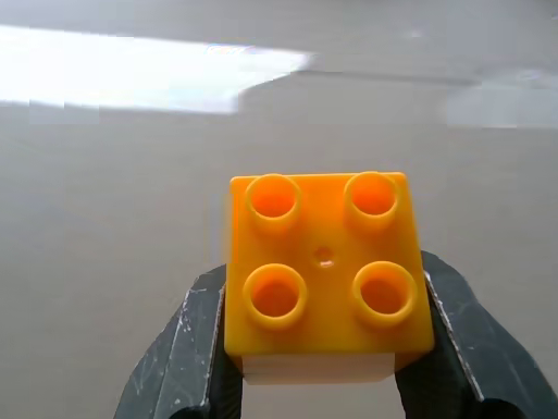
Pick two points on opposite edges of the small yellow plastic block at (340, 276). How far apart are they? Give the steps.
True size ≈ 3.3 cm
Edge pixels: (226, 279), (422, 275)
Size in pixels = √((422 - 226)² + (279 - 275)²) = 196 px
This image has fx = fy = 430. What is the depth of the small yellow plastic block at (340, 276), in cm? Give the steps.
Distance = focal length · true size / size in pixels = 430 · 3.3 / 196 = 7.2 cm
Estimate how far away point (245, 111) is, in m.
0.213
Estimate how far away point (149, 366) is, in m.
0.065
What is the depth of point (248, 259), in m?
0.074
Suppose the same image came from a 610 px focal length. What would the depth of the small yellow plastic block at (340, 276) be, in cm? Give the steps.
Distance = focal length · true size / size in pixels = 610 · 3.3 / 196 = 10.3 cm
